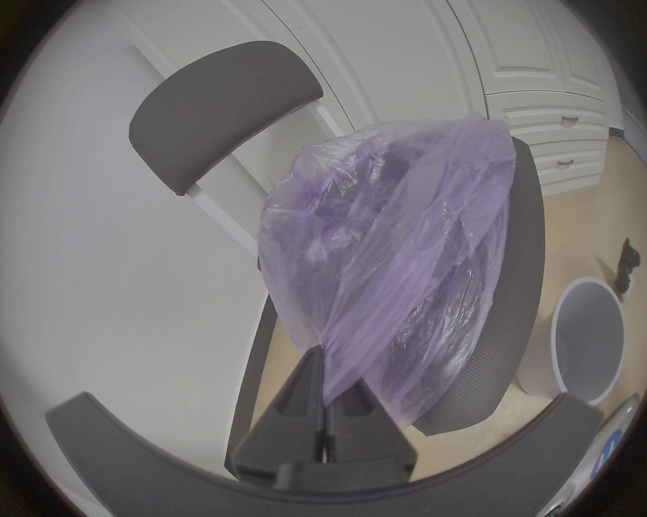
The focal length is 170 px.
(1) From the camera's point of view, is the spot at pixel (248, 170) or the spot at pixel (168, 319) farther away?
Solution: The spot at pixel (248, 170).
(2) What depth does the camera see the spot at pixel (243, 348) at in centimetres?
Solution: 62.8 centimetres.
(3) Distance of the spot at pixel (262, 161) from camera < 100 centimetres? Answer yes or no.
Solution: Yes.
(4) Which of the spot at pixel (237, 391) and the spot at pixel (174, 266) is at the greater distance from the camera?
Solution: The spot at pixel (237, 391).
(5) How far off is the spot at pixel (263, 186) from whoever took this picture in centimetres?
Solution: 62.2 centimetres.
